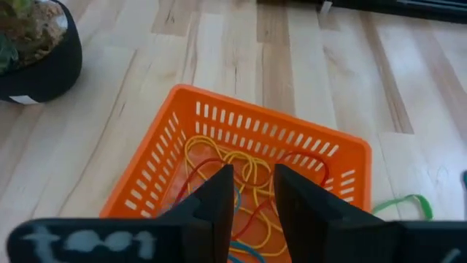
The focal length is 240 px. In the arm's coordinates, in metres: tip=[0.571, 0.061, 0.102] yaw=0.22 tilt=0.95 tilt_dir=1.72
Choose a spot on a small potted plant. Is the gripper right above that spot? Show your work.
Small potted plant: pixel (41, 55)
Going straight down, the gripper lands at: (237, 224)
Error right in the picture ≈ -0.159 m
Error up in the picture ≈ 0.108 m
Picture right, in the arm's axes = (cos(yaw), sin(yaw)) = (cos(0.22), sin(0.22)) = (0.976, 0.218)
Picture up, in the arm's axes = (-sin(yaw), cos(yaw)) = (-0.218, 0.976)
Move = error right × picture right + error up × picture up = -0.159 × (0.976, 0.218) + 0.108 × (-0.218, 0.976) = (-0.179, 0.071) m
New position = tip + move = (0.571, 0.061) + (-0.179, 0.071) = (0.392, 0.132) m
Length of the move = √((-0.179)² + 0.071²) = 0.193 m
Lined up (within 0.02 m)? 0.193 ≥ 0.02, so no
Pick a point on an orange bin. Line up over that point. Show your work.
Orange bin: pixel (260, 139)
Going straight down, the gripper lands at: (237, 224)
Error right in the picture ≈ 0.017 m
Error up in the picture ≈ 0.064 m
Picture right, in the arm's axes = (cos(yaw), sin(yaw)) = (cos(0.22), sin(0.22)) = (0.976, 0.218)
Picture up, in the arm's axes = (-sin(yaw), cos(yaw)) = (-0.218, 0.976)
Move = error right × picture right + error up × picture up = 0.017 × (0.976, 0.218) + 0.064 × (-0.218, 0.976) = (0.003, 0.066) m
New position = tip + move = (0.571, 0.061) + (0.003, 0.066) = (0.574, 0.127) m
Length of the move = √(0.003² + 0.066²) = 0.066 m
Lined up before the move (within 0.02 m)? 0.066 ≥ 0.02, so no
